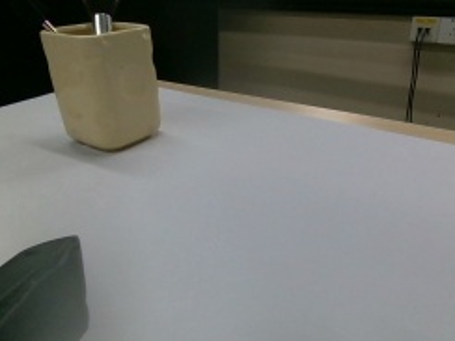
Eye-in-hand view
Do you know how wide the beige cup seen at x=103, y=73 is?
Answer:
Roughly 9.6 cm.
